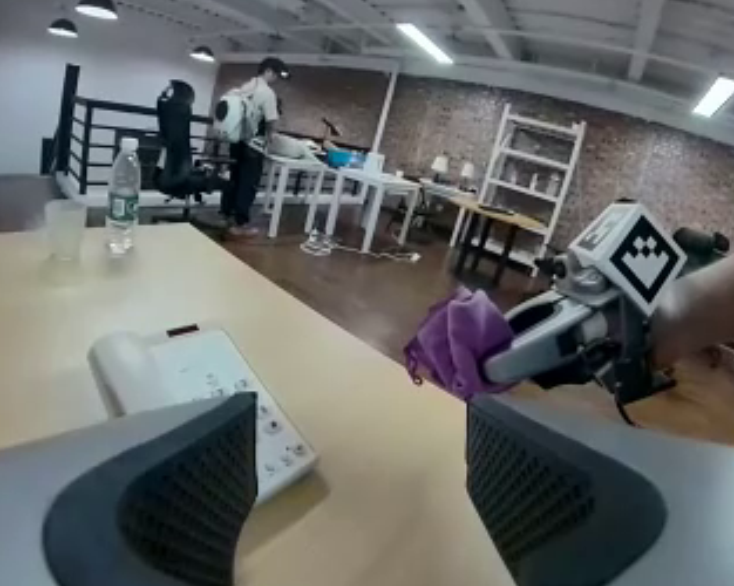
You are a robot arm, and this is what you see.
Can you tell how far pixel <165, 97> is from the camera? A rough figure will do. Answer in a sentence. As far as I can tell, pixel <165, 97> is 2.0 m from the camera.
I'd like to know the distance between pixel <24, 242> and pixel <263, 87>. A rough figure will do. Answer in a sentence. distance from pixel <24, 242> to pixel <263, 87> is roughly 2.7 m
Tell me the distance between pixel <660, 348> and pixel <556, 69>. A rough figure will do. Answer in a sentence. As the crow flies, pixel <660, 348> to pixel <556, 69> is 4.9 m.
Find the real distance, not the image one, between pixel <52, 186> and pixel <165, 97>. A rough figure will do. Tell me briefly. Straight-line distance, pixel <52, 186> to pixel <165, 97>: 2.3 m.
